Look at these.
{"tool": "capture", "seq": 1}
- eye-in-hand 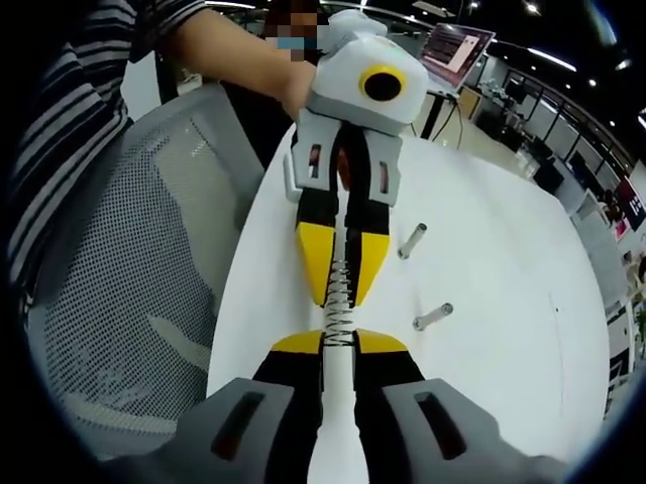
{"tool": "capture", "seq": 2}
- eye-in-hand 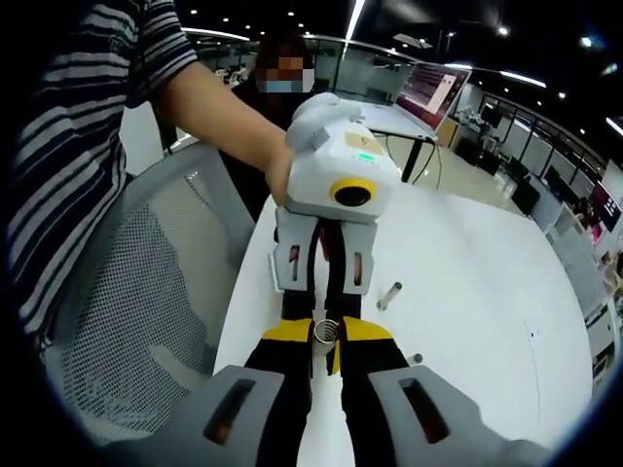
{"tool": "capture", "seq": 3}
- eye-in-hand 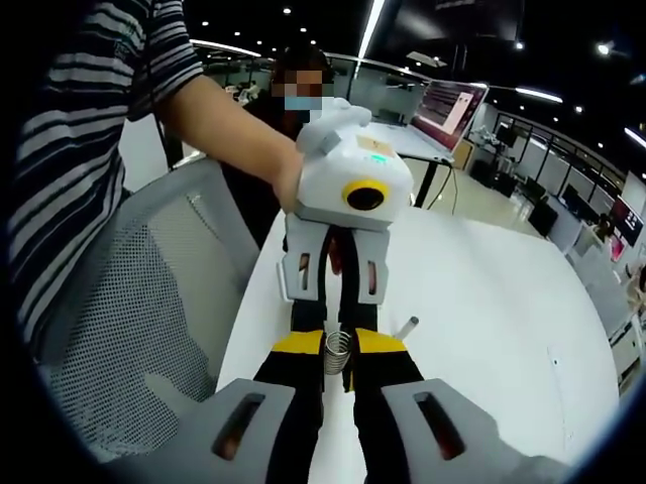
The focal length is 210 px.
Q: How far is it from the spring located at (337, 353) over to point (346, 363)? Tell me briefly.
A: roughly 2.0 centimetres
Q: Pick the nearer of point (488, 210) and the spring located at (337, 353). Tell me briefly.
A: Looks like the spring located at (337, 353).
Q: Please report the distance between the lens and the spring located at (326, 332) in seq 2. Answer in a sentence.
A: It's 11.8 centimetres away.
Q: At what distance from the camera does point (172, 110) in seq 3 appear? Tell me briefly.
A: Approximately 17.6 centimetres.
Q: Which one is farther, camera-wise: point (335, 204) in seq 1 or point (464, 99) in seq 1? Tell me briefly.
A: Probably point (464, 99) in seq 1.
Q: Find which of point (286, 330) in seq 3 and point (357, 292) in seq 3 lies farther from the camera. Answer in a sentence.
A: Point (286, 330) in seq 3 is further away.
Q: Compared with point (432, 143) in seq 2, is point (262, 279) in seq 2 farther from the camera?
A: Nope
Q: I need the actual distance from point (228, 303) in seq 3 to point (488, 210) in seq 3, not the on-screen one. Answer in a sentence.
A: It's about 373.4 centimetres.
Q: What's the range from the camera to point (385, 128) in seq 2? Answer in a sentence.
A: It's roughly 47.4 centimetres from the lens.
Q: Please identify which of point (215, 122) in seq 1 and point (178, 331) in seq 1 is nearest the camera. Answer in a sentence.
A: Point (178, 331) in seq 1 is closer.
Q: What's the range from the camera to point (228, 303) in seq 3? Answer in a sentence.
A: The camera is 26.4 centimetres from point (228, 303) in seq 3.
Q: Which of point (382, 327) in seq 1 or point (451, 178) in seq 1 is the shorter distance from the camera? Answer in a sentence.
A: Point (382, 327) in seq 1 is nearer.
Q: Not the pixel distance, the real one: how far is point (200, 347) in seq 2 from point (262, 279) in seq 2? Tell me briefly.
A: 13.5 centimetres
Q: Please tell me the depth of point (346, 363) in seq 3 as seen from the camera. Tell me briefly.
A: Roughly 12.2 centimetres from the viewpoint.
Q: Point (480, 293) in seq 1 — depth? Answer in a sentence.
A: The depth is 24.4 centimetres.
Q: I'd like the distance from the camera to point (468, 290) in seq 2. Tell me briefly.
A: 30.5 centimetres.
